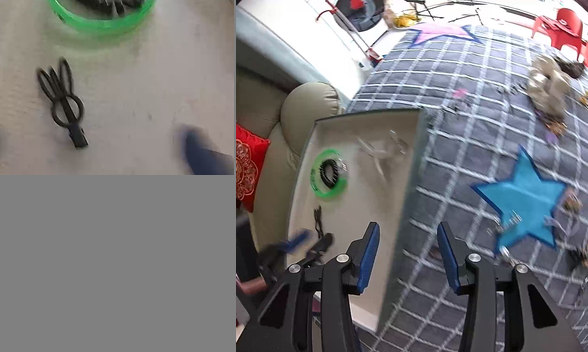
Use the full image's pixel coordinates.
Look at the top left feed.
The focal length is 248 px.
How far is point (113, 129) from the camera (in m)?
0.143
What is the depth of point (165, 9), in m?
0.162
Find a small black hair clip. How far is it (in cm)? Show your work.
Position in the image: (62, 102)
Endpoints: (50, 67), (83, 148)
Size in pixels = √((83 − 50)² + (148 − 67)²) = 87 px
Actual size ≈ 5.4 cm
Depth = focal length × actual size / size in pixels = 248 × 5.4 / 87 = 15.4 cm
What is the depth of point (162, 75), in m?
0.150
